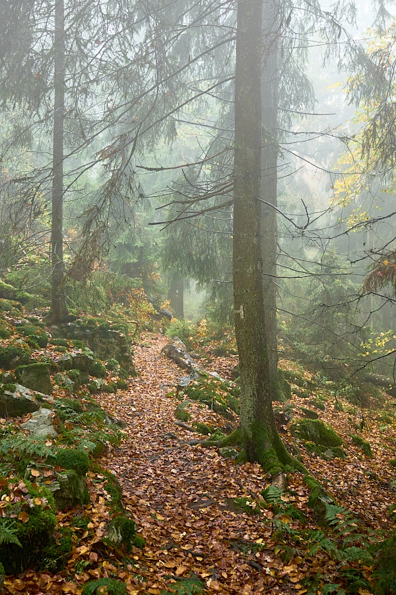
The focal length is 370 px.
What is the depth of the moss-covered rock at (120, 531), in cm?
346.7
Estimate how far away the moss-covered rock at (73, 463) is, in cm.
400.8
